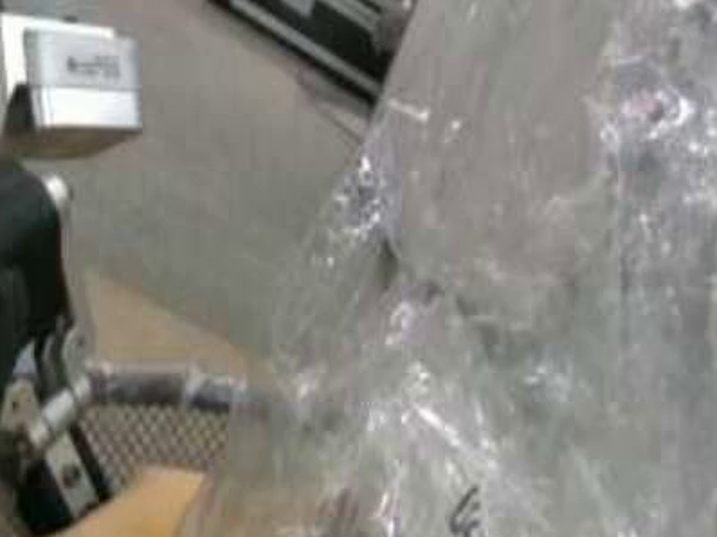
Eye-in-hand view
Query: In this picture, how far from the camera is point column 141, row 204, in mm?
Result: 1346 millimeters
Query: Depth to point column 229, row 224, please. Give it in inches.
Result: 57.8 inches
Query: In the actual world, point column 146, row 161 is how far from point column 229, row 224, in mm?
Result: 168 millimeters
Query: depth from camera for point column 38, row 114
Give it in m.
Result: 0.264 meters
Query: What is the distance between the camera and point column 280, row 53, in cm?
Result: 283.3 centimeters
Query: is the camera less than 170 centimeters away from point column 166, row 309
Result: Yep
